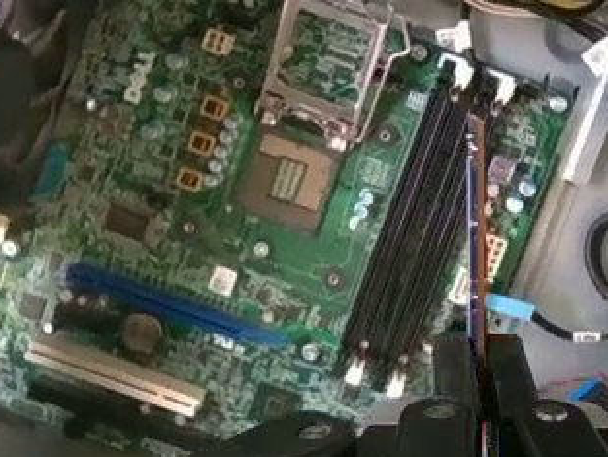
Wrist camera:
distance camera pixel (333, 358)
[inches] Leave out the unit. 15.5
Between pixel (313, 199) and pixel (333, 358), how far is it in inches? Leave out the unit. 3.2
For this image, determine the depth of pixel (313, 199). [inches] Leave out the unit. 14.9
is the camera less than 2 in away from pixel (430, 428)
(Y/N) N
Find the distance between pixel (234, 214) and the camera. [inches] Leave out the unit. 15.2
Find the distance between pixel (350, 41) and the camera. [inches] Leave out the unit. 14.3
